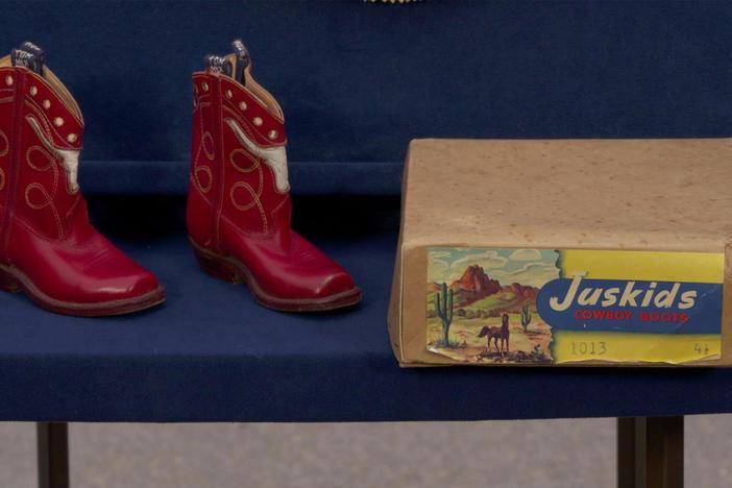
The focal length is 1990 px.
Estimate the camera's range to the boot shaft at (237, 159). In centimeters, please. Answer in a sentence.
The camera is separated from the boot shaft at (237, 159) by 129 cm.
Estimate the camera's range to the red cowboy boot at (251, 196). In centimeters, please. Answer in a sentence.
The camera is separated from the red cowboy boot at (251, 196) by 130 cm.
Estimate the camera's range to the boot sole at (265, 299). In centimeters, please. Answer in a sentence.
The camera is separated from the boot sole at (265, 299) by 127 cm.
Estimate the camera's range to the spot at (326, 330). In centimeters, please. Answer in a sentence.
The camera is separated from the spot at (326, 330) by 124 cm.
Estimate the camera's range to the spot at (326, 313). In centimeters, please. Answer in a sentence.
The camera is separated from the spot at (326, 313) by 127 cm.
